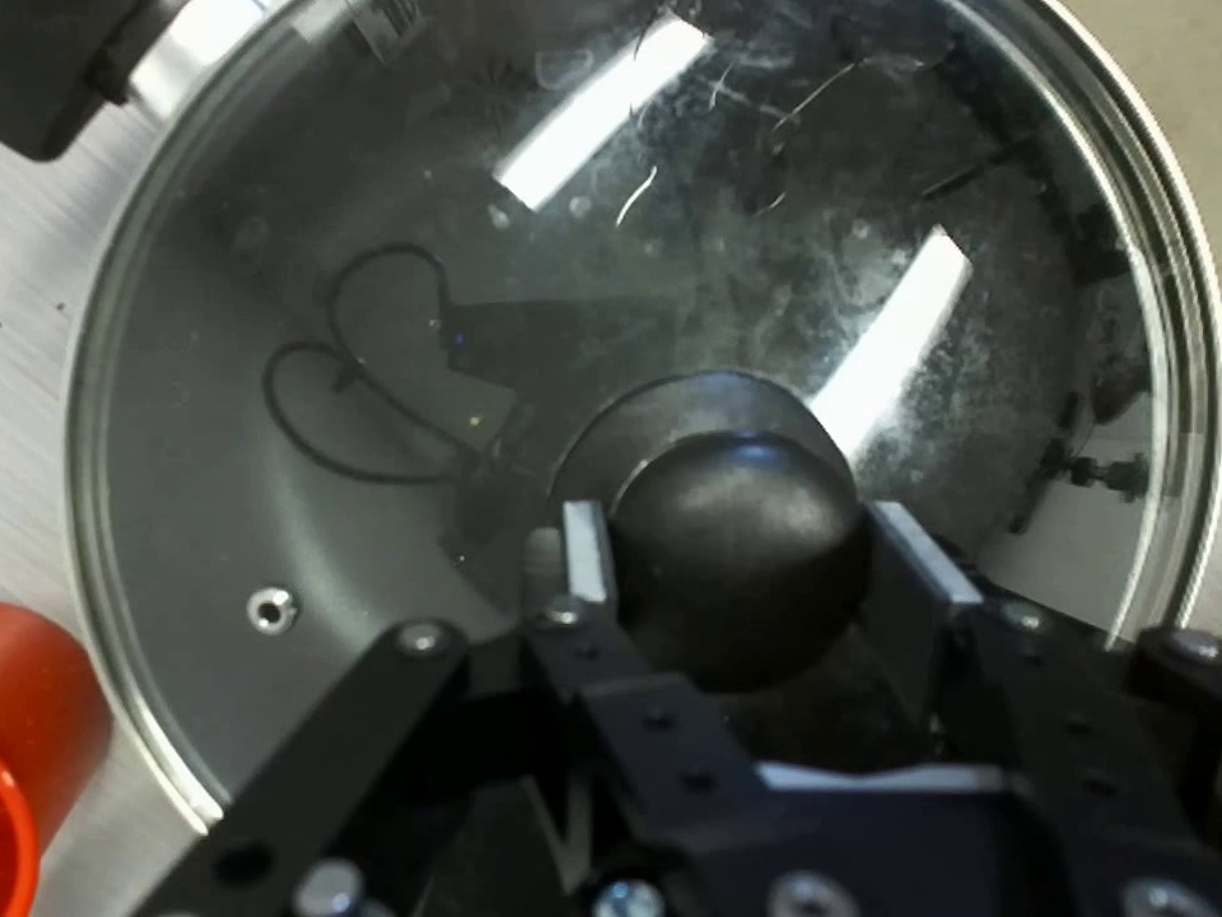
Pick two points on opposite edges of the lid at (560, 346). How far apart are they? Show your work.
Real span: about 24.0 cm
Edges: (71, 446), (1193, 218)
Span in the image = sqrt((1193 - 71)^2 + (446 - 218)^2) = 1145 px
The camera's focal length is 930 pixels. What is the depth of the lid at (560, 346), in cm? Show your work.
Distance = focal length * real span / span in the image = 930 * 24.0 / 1145 = 19.5 cm
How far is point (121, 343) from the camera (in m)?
0.193
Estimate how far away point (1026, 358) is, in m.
0.210
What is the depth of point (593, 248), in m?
0.199
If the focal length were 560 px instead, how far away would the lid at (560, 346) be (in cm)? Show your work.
Distance = focal length * real span / span in the image = 560 * 24.0 / 1145 = 11.7 cm
